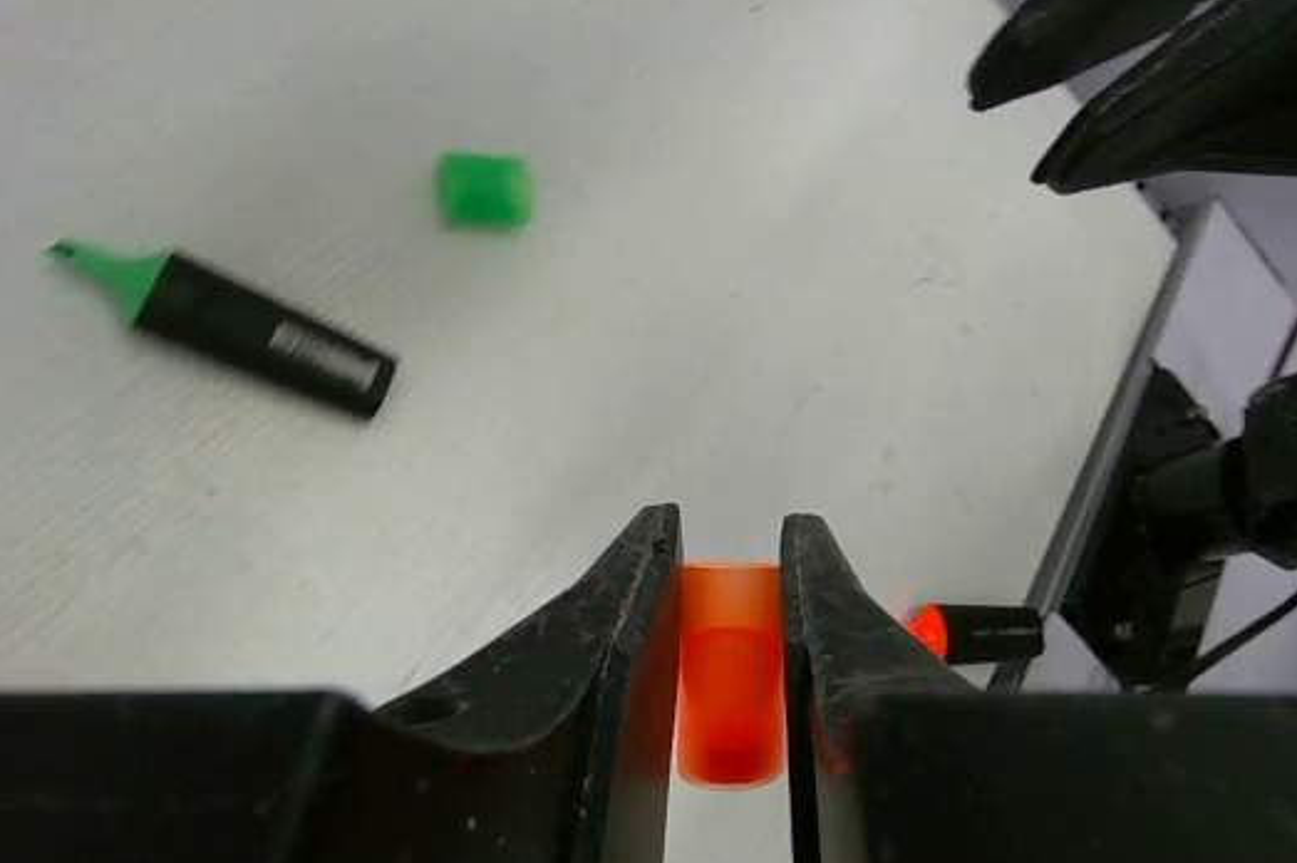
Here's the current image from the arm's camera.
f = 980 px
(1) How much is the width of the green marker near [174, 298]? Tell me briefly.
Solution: About 2.4 cm across.
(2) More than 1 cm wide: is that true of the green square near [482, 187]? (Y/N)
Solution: Y
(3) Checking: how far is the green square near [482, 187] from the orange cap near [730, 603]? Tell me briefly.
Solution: Best guess: 28.2 cm.
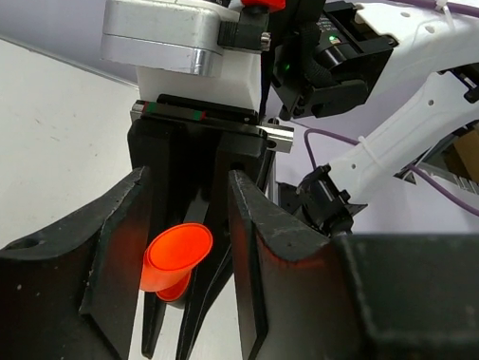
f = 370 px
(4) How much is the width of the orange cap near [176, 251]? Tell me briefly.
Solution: About 1.7 cm across.
